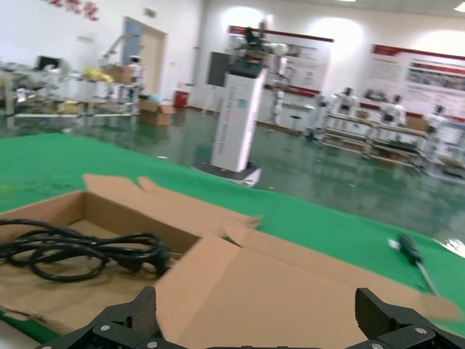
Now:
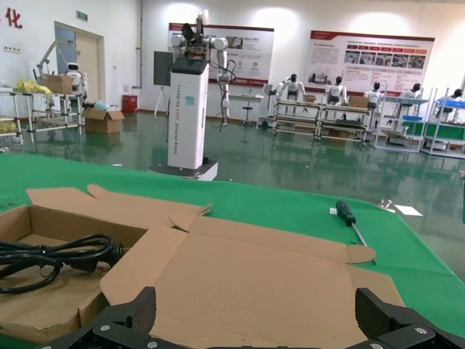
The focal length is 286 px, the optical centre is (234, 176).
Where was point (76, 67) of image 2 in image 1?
[138, 60]
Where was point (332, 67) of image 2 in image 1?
[391, 84]
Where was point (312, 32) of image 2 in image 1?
[375, 46]
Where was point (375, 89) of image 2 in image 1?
[436, 113]
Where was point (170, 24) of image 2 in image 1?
[230, 27]
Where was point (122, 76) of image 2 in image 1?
[178, 73]
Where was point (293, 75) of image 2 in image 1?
[348, 89]
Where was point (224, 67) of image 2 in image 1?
[281, 73]
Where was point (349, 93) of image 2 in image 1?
[406, 114]
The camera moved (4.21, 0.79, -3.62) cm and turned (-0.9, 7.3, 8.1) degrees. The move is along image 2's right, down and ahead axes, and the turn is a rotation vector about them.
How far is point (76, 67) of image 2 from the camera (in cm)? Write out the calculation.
In image 1: (138, 60)
Lens distortion: small
With the camera's turn undone = (138, 60) rotated by (0.9, -7.3, -8.1) degrees = (78, 66)
Shift in x = 78 - 76 = 2 px, too small to triangulate
Depth by eye ≈ 511.9 cm
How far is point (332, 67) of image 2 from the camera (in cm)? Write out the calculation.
In image 1: (391, 84)
Lens distortion: small
With the camera's turn undone = (391, 84) rotated by (0.9, -7.3, -8.1) degrees = (334, 67)
Shift in x = 334 - 332 = 2 px, too small to triangulate
Depth by eye ≈ 603.3 cm
